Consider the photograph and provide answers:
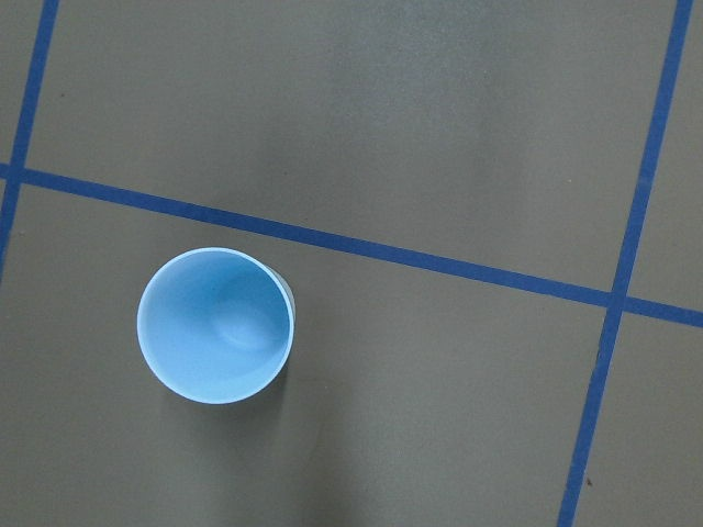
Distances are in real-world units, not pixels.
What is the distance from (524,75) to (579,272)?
0.13 meters

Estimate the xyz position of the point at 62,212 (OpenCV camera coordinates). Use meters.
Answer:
(-0.189, -0.032, 0.331)

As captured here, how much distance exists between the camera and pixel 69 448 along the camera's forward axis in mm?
334

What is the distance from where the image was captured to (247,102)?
0.33 m

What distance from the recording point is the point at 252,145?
0.33 meters

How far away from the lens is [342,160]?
326mm

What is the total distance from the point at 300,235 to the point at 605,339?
0.683 feet

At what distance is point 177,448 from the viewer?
33.3 centimetres

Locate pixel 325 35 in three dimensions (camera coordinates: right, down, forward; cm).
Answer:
(-1.7, -14.5, 32.4)

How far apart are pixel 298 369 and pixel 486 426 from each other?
12.7 cm

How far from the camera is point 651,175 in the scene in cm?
32.2

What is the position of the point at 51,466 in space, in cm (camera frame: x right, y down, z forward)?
(-19.9, 13.5, 33.4)

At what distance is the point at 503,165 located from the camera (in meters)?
0.32

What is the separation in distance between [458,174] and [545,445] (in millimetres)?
185

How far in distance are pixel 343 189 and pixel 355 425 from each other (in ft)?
0.51

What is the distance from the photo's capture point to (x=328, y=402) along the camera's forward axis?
33.0 centimetres

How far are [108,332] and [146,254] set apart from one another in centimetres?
5.7

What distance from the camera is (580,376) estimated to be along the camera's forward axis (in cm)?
32.7
